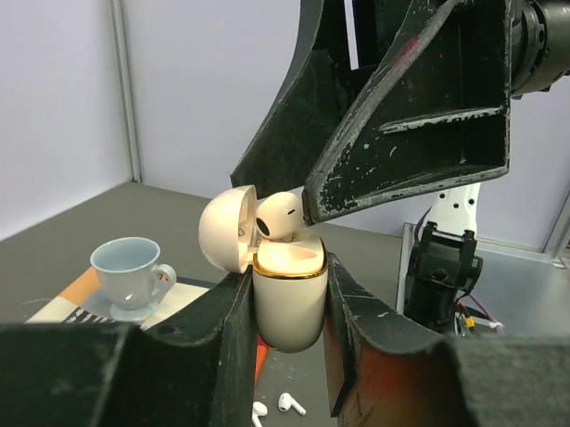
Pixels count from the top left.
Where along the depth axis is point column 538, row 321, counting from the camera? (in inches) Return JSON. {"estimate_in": 21.8}
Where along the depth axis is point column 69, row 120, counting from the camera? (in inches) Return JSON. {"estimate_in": 31.1}
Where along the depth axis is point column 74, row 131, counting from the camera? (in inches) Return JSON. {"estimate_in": 31.6}
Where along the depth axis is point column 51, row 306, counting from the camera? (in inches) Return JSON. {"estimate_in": 19.5}
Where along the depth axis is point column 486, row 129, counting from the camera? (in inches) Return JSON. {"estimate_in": 5.2}
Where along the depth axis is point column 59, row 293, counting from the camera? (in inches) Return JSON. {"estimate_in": 21.5}
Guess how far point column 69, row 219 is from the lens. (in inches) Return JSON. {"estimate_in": 29.8}
